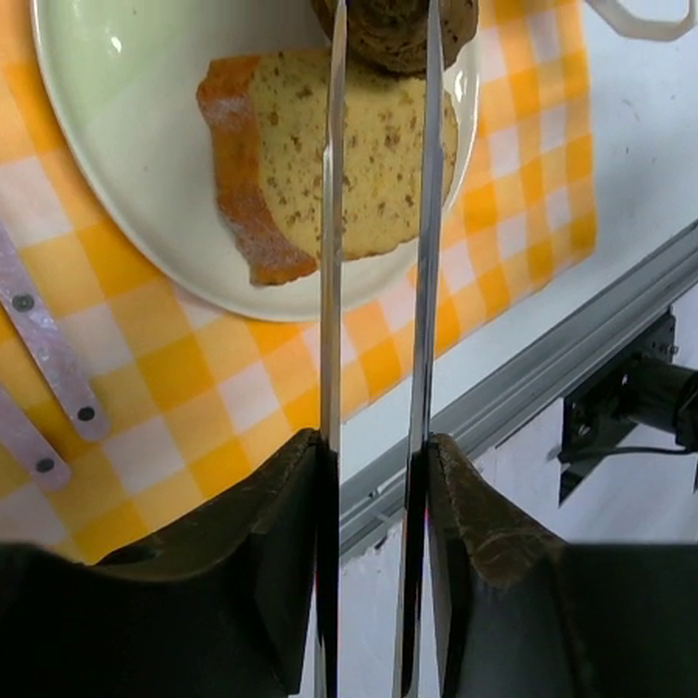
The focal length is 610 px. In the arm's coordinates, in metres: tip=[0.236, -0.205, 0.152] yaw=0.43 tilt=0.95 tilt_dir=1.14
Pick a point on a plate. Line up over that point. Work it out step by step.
Plate: at (124, 62)
Where the gripper would land: (143, 345)
Gap right in the image ≈ 0.005 m (as if seen from straight overhead; perspective puts the point's pixel left of the landing spot)
Gap up in the image ≈ 0.099 m
Image right, in the arm's axes = (cos(yaw), sin(yaw)) = (cos(0.43), sin(0.43)) = (0.909, 0.417)
Image up, in the arm's axes = (-sin(yaw), cos(yaw)) = (-0.417, 0.909)
Move = gap right · image right + gap up · image up = 0.005 · (0.909, 0.417) + 0.099 · (-0.417, 0.909) = (-0.037, 0.092) m
Goal = tip + move = (0.236, -0.205) + (-0.037, 0.092) = (0.199, -0.113) m
Length of the move = √((-0.037)² + 0.092²) = 0.099 m
Already lined up (within 0.02 m)? 0.099 ≥ 0.02, so no
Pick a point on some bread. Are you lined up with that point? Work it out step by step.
Bread: at (262, 104)
Where the gripper would land: (143, 345)
Gap right in the image ≈ 0.041 m
Gap up in the image ≈ 0.086 m
Image right, in the arm's axes = (cos(yaw), sin(yaw)) = (cos(0.43), sin(0.43)) = (0.909, 0.417)
Image up, in the arm's axes = (-sin(yaw), cos(yaw)) = (-0.417, 0.909)
Move = gap right · image right + gap up · image up = 0.041 · (0.909, 0.417) + 0.086 · (-0.417, 0.909) = (0.001, 0.095) m
Goal = tip + move = (0.236, -0.205) + (0.001, 0.095) = (0.237, -0.110) m
Length of the move = √(0.001² + 0.095²) = 0.095 m
Lined up (within 0.02 m)? 0.095 ≥ 0.02, so no
